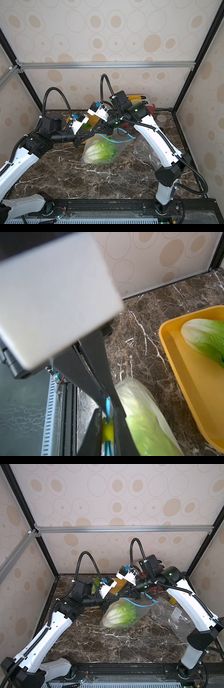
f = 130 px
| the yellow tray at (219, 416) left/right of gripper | right |
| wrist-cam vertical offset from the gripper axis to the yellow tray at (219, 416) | 231 mm down |
